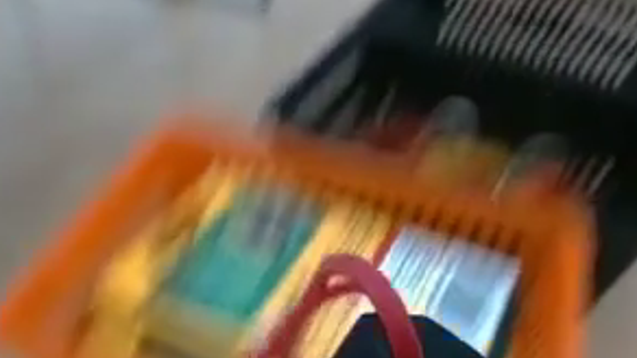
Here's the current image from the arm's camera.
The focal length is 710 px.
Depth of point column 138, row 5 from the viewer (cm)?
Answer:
45.3 cm
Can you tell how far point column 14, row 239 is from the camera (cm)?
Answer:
28.1 cm
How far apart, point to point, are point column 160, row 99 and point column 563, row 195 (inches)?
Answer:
8.1 in
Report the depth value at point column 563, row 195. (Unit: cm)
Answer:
31.6 cm
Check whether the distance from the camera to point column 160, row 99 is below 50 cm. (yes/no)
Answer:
Yes
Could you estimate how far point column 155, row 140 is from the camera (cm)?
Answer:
24.9 cm
